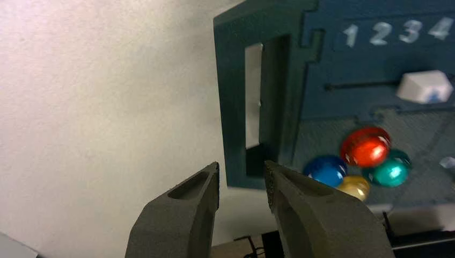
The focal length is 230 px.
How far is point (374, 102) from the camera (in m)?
0.140
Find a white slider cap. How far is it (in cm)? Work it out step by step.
Location: (427, 87)
Endpoints: (423, 71), (425, 104)
Apparent size = sqrt((425 - 423)^2 + (104 - 71)^2) = 33 px
Real size ≈ 1.8 cm
Distance = focal length * real size / apparent size = 230 * 1.8 / 33 = 12.5 cm
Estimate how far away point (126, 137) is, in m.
0.254
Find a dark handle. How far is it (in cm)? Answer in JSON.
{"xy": [252, 101], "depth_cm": 23.2}
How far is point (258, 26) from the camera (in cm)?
11.0
